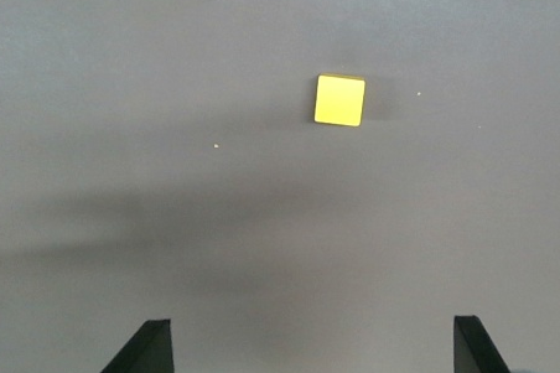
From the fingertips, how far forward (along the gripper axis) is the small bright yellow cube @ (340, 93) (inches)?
The forward distance from the fingertips along the gripper's axis to the small bright yellow cube @ (340, 93) is 14.0 in.
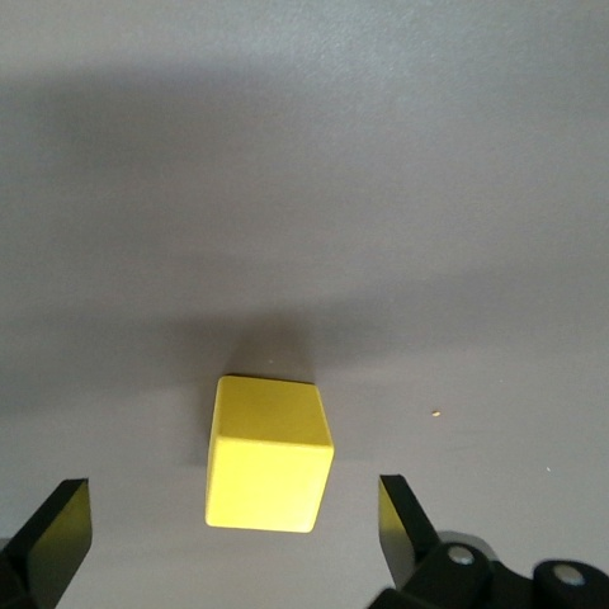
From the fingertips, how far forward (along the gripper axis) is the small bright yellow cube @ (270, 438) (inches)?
The forward distance from the fingertips along the gripper's axis to the small bright yellow cube @ (270, 438) is 1.6 in.
